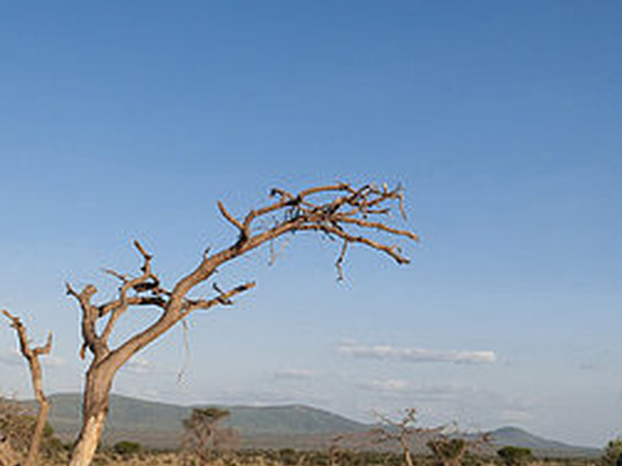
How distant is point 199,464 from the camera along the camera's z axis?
5261 cm

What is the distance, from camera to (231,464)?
55.0 metres

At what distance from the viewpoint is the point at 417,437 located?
747 inches

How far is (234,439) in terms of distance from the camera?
6549cm

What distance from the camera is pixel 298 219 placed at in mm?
13032

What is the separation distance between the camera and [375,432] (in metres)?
18.7
